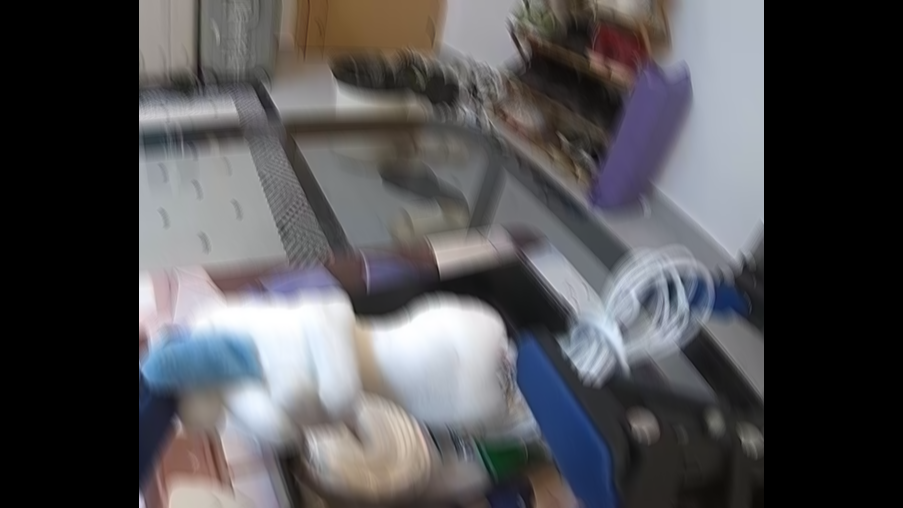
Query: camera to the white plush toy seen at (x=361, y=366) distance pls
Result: ~0.11 metres
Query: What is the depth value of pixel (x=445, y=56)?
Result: ~2.46 metres
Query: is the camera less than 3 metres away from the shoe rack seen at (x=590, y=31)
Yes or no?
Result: Yes
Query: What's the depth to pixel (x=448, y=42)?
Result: ~2.47 metres
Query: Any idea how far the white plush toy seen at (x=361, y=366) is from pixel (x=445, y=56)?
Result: ~2.66 metres
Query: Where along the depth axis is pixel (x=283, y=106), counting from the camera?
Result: ~1.55 metres
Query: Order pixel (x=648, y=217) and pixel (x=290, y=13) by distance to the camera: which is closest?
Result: Pixel (x=648, y=217)
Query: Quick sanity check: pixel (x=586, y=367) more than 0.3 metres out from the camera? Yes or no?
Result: No
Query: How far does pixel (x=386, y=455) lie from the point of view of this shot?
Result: ~0.16 metres
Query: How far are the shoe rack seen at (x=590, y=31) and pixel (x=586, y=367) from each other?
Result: ~1.71 metres
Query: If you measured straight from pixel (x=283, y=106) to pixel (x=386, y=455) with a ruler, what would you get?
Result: ~1.67 metres
